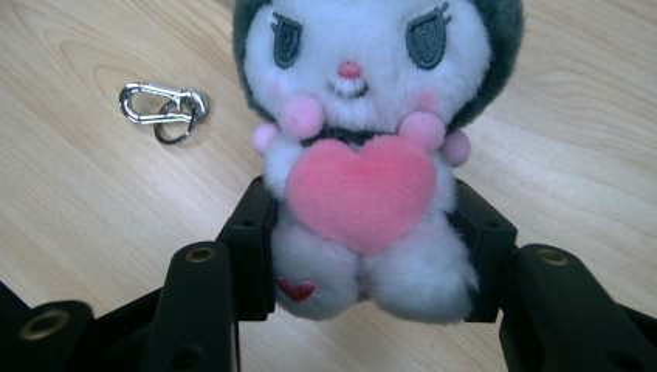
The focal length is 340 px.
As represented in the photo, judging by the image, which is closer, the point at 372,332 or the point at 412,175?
the point at 412,175

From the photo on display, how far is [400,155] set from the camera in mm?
74

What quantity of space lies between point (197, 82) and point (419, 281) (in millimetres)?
182

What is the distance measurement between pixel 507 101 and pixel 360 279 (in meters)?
0.155

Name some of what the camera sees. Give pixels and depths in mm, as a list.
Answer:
- plush toy (369, 155): 75 mm

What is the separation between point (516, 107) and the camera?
0.602ft

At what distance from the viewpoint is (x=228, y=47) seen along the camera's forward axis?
7.94 inches

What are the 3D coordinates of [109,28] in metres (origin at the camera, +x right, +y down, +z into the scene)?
(-0.138, -0.099, 0.211)

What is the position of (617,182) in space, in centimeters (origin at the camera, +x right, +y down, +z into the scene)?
(15.2, -0.2, 17.6)

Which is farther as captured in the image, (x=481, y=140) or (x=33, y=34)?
(x=33, y=34)

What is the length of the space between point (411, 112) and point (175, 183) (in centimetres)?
16.4

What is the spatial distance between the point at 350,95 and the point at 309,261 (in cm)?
3.9

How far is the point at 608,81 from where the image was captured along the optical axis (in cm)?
18.0

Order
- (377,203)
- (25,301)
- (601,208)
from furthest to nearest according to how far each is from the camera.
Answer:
(25,301) → (601,208) → (377,203)

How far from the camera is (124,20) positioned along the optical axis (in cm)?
21.0

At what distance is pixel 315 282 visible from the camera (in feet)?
0.257

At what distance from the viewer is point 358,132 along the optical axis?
0.260 ft

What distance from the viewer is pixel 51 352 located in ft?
0.160
